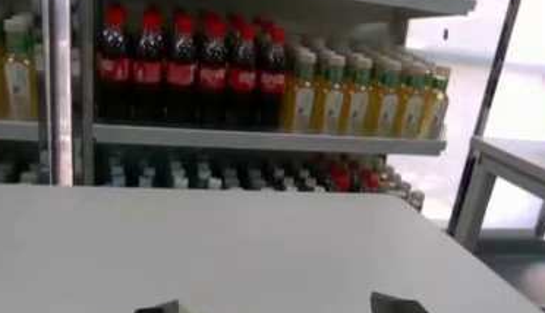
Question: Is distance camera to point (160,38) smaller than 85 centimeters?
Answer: Nope

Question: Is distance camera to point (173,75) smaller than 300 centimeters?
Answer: Yep

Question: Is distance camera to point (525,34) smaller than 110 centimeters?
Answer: Nope

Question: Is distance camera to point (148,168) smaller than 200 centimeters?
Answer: Yep

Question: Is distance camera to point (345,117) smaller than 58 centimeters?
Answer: Nope

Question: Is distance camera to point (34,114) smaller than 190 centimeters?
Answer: Yep

